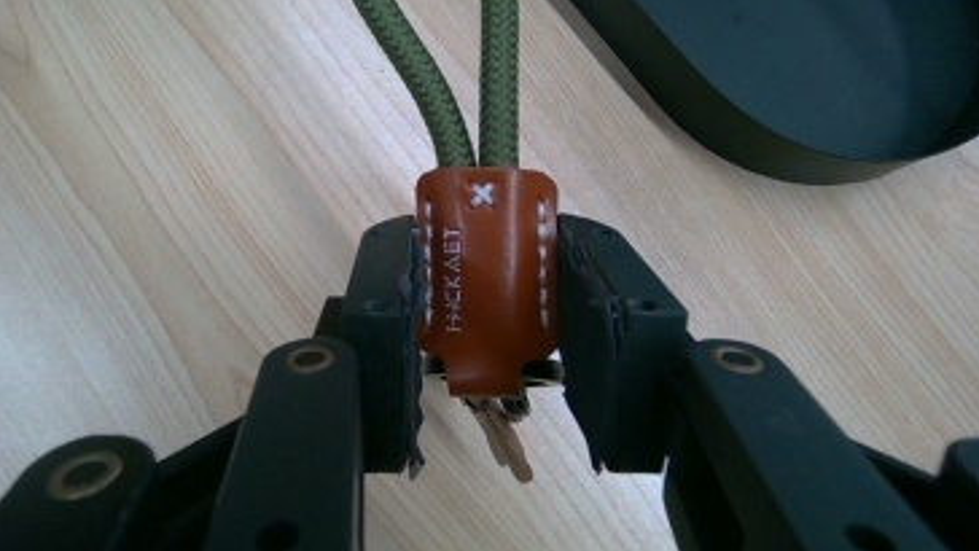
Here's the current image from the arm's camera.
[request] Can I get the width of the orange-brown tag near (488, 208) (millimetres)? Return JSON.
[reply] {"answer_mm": 21}
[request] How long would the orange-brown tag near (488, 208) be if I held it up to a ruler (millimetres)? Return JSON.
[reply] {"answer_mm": 36}
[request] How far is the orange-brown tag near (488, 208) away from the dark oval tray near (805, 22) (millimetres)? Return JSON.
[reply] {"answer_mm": 215}
